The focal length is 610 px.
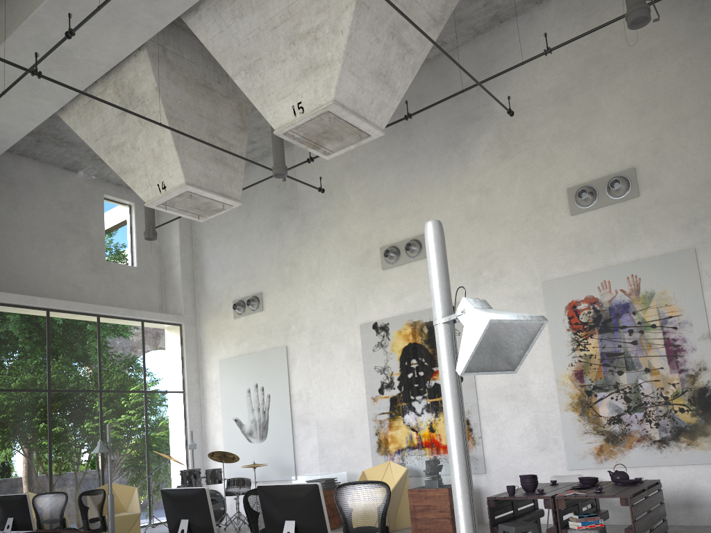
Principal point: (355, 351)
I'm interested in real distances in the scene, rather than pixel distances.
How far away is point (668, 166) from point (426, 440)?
19.2ft

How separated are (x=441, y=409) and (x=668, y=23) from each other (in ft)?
22.8

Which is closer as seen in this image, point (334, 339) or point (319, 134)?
point (319, 134)

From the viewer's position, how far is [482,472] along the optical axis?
10389 mm

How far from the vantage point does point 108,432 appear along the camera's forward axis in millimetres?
9105

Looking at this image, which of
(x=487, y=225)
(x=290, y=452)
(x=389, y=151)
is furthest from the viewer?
(x=290, y=452)

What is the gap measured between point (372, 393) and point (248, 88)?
19.3 ft

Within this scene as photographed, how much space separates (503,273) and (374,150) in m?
3.90

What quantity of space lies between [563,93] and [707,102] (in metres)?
2.16

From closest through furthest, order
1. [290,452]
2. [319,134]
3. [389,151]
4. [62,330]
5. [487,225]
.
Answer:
[319,134] < [487,225] < [389,151] < [290,452] < [62,330]

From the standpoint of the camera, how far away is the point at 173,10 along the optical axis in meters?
8.65

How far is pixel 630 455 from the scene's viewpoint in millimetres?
8989

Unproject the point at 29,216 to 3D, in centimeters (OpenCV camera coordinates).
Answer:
(-732, -303, 1369)

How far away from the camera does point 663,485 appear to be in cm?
872

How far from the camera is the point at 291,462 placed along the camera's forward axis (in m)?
13.6

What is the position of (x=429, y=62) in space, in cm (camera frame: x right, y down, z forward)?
(140, -548, 1158)

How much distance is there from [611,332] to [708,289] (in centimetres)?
141

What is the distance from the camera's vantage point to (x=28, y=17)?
8.56 m

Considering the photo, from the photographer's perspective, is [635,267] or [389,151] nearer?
[635,267]

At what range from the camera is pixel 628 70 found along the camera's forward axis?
30.7 ft

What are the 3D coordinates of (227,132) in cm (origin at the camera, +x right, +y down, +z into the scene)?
(-222, -380, 1057)

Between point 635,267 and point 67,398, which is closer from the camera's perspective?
point 635,267

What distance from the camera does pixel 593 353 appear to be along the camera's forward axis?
9397 millimetres
